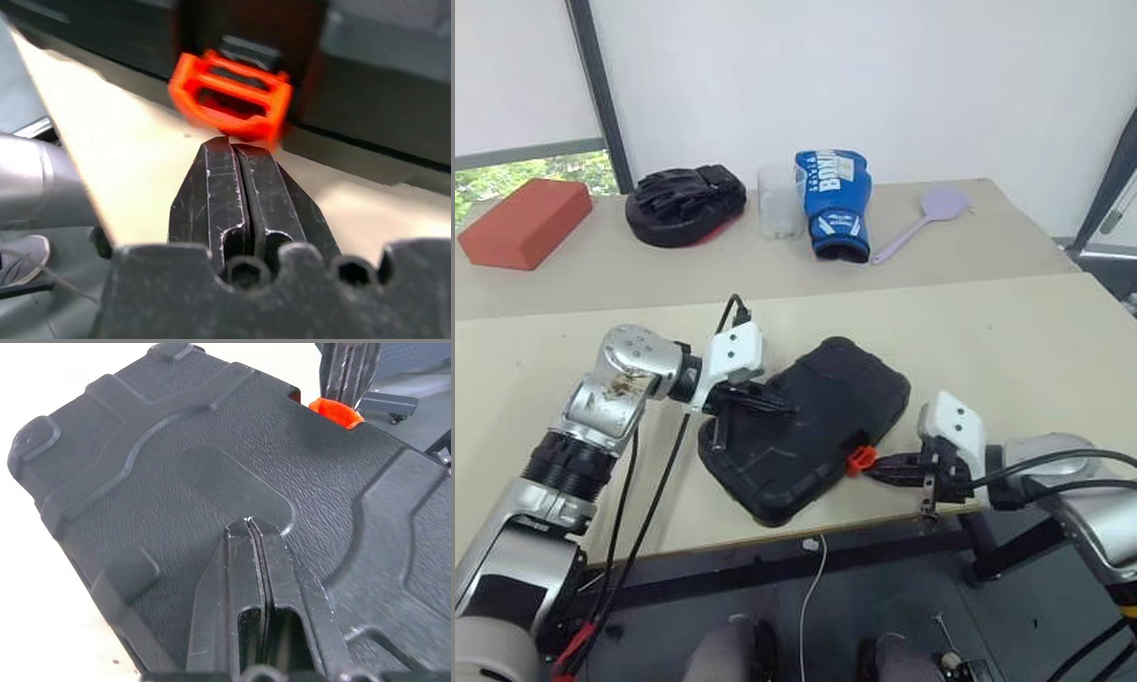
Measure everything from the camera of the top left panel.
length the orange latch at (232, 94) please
27 mm
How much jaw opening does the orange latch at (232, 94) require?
17 mm
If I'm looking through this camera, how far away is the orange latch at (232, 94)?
83 mm
